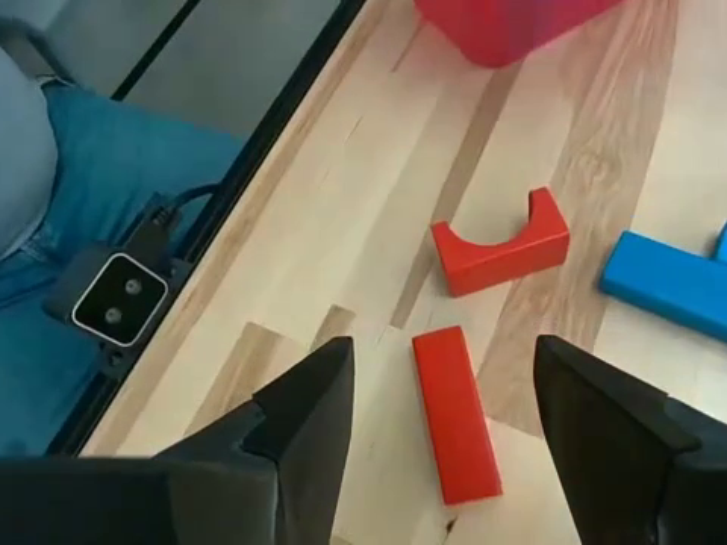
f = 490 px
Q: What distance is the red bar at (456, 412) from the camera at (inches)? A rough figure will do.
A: Around 8 in.
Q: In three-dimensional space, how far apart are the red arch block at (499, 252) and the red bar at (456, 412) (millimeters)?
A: Approximately 75 mm.
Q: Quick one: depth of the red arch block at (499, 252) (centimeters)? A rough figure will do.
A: That's 23 cm.
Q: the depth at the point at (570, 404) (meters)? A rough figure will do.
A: The point at (570, 404) sits about 0.08 m away.
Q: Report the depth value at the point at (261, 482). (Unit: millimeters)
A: Estimated at 56 mm.
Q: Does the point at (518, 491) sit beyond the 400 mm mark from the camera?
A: no
